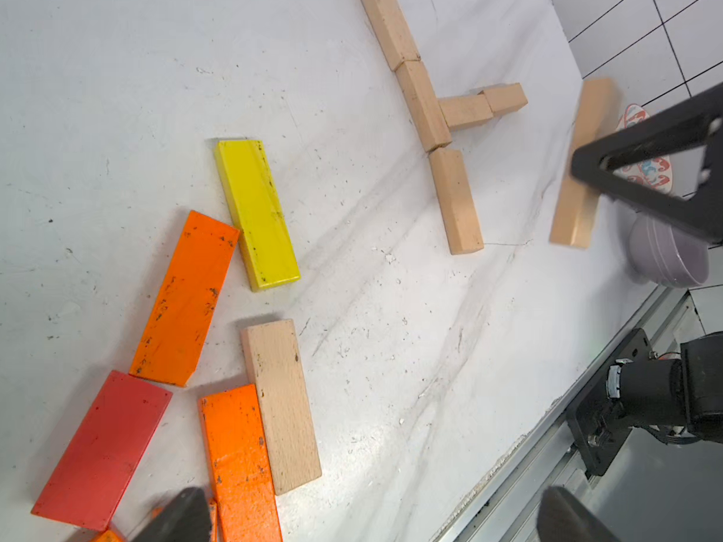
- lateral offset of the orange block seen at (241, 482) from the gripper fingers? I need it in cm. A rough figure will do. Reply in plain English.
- The arm's lateral step to align the jaws with the orange block seen at (241, 482) is 6cm to the left.
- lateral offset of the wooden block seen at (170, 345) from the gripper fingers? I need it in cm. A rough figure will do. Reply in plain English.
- The arm's lateral step to align the jaws with the wooden block seen at (170, 345) is 10cm to the left.
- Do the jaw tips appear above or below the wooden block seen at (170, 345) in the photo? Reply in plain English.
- The jaw tips appear below the wooden block seen at (170, 345) in the photo.
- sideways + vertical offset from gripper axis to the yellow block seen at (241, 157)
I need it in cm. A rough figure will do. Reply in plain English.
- In gripper coordinates, pointing the fingers straight at the yellow block seen at (241, 157) calls for a shift of 8cm to the left and 4cm up.
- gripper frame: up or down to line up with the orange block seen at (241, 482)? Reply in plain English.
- To aim directly at the orange block seen at (241, 482), the end effector must shift, in its own frame, down.
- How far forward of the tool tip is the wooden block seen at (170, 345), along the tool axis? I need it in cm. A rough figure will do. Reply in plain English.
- Looking down the gripper's axis, the fingertips are behind the wooden block seen at (170, 345) by 11cm.
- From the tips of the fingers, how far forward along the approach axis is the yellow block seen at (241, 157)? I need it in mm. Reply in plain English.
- In the gripper's forward direction, the gap from the tips to the yellow block seen at (241, 157) measures 190mm.
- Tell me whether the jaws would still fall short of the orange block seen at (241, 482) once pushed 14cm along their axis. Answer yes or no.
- No
